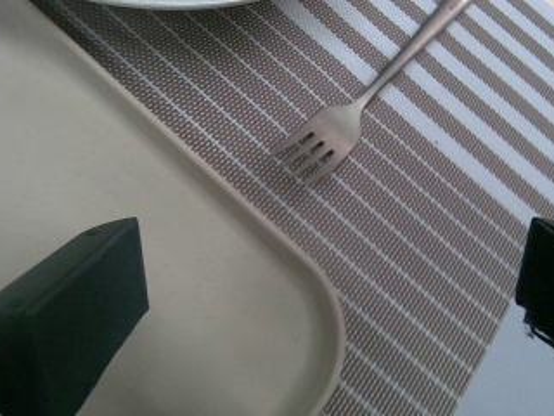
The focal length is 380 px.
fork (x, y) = (336,141)
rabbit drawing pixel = not visible
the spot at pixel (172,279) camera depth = 13 centimeters
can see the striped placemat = yes
